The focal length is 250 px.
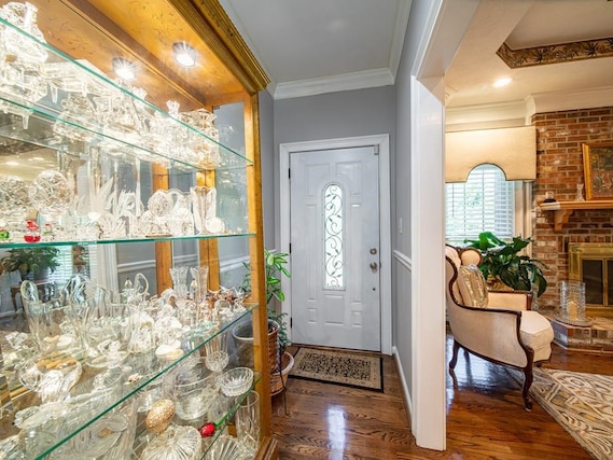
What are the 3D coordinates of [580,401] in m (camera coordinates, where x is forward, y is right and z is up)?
(1.72, 1.97, -1.23)

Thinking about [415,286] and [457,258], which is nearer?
[415,286]

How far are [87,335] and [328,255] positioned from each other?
2059 millimetres

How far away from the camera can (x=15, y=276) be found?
0.75 meters

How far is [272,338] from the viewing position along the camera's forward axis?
1805 mm

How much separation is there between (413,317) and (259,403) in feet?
3.21

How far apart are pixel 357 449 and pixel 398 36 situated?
9.41ft

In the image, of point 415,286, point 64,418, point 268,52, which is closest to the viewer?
point 64,418

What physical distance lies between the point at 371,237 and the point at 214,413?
1.93m

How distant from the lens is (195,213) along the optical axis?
1.12 meters

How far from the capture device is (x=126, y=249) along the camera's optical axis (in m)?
1.05

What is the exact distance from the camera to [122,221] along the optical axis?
0.88 metres

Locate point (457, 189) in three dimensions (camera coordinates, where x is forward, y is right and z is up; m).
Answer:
(3.17, 1.97, 0.53)

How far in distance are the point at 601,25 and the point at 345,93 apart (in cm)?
211

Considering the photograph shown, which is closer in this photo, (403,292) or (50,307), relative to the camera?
(50,307)

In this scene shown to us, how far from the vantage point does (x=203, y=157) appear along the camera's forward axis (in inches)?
47.6

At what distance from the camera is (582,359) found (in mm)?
2286

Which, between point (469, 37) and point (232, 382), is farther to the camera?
point (469, 37)

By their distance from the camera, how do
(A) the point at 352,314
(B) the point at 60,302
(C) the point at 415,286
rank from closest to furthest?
(B) the point at 60,302 → (C) the point at 415,286 → (A) the point at 352,314

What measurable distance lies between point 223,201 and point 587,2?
9.49ft

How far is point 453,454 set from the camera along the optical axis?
1387 mm

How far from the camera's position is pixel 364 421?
5.37 feet

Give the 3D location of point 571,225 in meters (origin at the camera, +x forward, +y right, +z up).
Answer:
(2.80, 3.11, 0.05)
